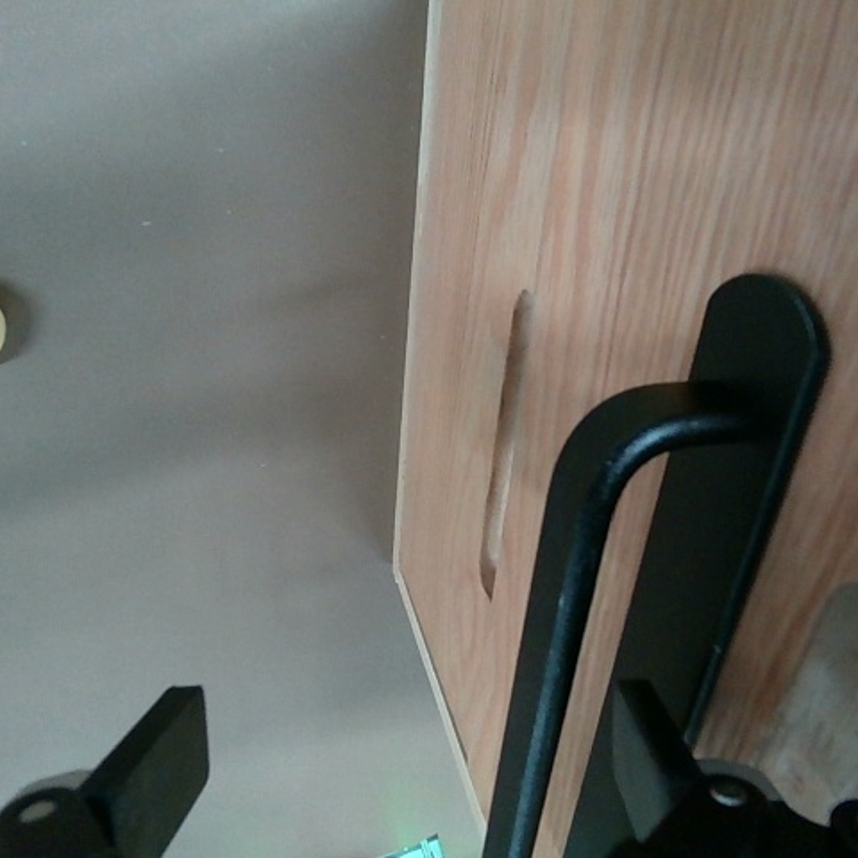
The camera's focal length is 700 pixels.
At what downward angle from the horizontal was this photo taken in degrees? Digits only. 59
